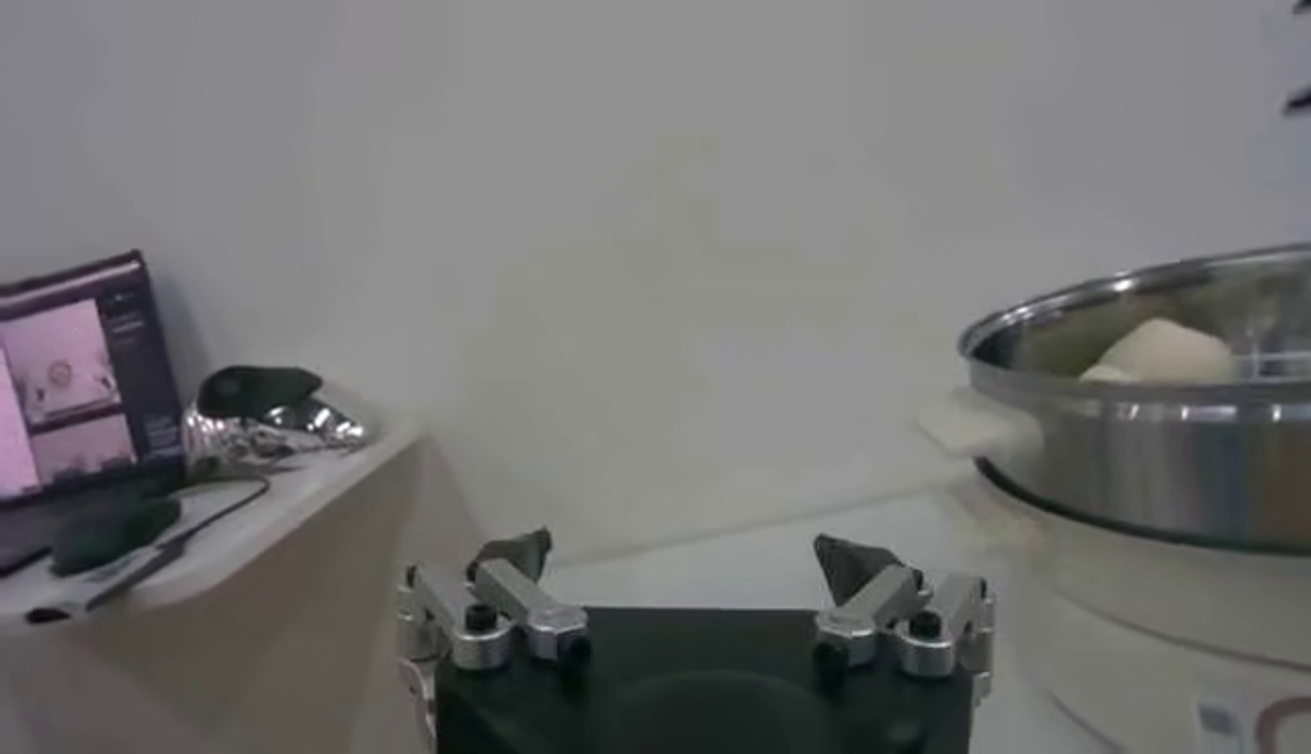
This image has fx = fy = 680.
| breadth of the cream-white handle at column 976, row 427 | 6.0 cm. |
